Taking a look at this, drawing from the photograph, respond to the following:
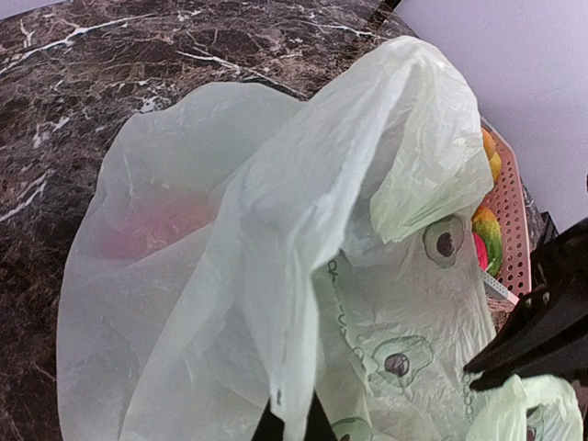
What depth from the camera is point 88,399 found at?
152 millimetres

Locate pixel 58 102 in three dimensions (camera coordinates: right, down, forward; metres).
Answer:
(-0.223, -0.117, 0.238)

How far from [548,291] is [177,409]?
0.23 meters

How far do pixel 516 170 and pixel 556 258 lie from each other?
34.3cm

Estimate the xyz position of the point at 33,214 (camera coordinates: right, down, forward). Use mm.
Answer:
(-204, -6, 198)

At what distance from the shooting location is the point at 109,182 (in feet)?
0.75

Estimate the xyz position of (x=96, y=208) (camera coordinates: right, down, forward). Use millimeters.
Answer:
(-152, -11, 221)

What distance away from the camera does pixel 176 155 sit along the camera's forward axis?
0.25m

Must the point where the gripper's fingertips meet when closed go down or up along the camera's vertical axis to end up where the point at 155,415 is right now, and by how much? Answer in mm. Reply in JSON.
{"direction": "down", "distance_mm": 67}

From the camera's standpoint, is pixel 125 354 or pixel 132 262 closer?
pixel 125 354

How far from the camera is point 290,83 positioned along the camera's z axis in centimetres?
37.4

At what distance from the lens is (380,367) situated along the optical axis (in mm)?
207

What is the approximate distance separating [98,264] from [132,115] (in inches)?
6.02

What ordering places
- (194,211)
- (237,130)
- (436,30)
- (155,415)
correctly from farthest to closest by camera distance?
(436,30)
(237,130)
(194,211)
(155,415)

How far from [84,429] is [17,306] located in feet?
0.34

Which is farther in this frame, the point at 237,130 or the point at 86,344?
the point at 237,130

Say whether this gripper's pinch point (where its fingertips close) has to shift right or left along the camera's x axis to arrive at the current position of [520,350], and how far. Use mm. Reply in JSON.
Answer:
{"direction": "right", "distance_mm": 115}

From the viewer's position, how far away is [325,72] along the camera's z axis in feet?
1.36

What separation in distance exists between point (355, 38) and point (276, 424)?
597 millimetres

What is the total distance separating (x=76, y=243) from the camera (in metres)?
0.21

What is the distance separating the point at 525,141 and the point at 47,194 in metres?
0.93

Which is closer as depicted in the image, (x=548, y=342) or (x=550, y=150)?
(x=548, y=342)

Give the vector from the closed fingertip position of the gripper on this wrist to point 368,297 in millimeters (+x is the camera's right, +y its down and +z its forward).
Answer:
(62, 5, 143)

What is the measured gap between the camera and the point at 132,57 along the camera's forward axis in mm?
292

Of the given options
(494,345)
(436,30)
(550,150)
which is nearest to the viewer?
(494,345)

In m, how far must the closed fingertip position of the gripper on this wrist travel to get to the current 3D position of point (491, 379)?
0.11

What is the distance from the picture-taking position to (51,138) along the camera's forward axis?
22.5 centimetres
